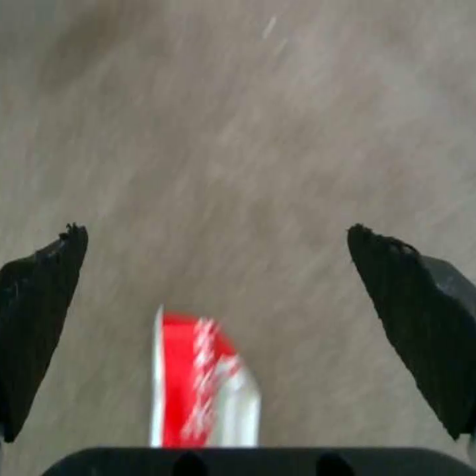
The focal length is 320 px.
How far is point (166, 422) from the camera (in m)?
0.281
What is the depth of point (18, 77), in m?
0.390
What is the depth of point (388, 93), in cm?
45.1
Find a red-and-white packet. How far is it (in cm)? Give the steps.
Position in the image: (207, 398)
Edges: (153, 377), (254, 380)
Size in the image = √((254 − 153)² + (380 − 377)²) = 101 px
Actual size ≈ 9.6 cm
Distance = focal length × actual size ÷ size in the image = 320 × 9.6 ÷ 101 = 30.4 cm
